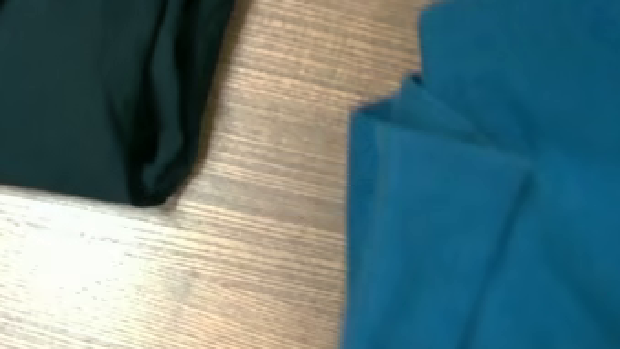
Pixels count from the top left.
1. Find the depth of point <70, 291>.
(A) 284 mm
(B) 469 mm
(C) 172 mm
(A)
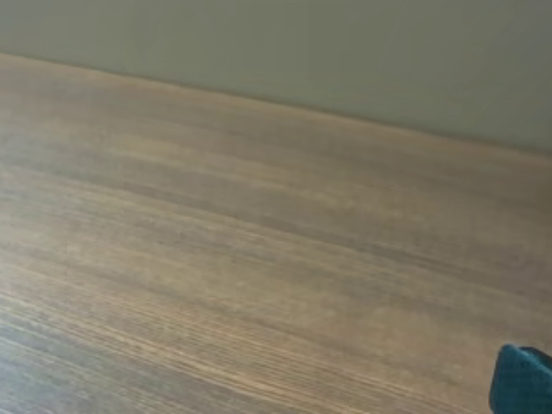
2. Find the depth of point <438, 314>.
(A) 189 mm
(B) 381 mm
(B)
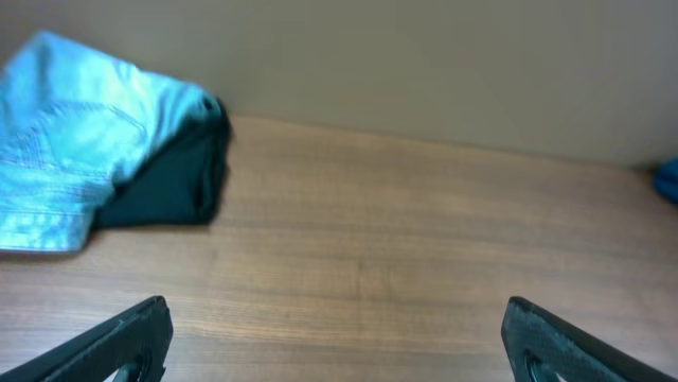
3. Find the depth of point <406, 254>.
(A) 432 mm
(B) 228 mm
(A)
